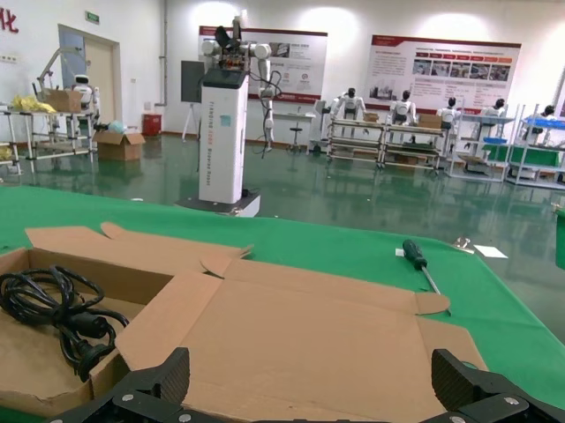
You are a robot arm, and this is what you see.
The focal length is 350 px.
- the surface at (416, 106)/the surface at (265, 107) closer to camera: The surface at (265, 107).
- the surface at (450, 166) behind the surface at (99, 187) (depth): 2.49 m.
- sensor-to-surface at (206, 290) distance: 0.40 m.
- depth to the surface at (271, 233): 0.75 m.
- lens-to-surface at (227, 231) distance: 0.74 m.
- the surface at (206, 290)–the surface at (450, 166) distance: 6.62 m.
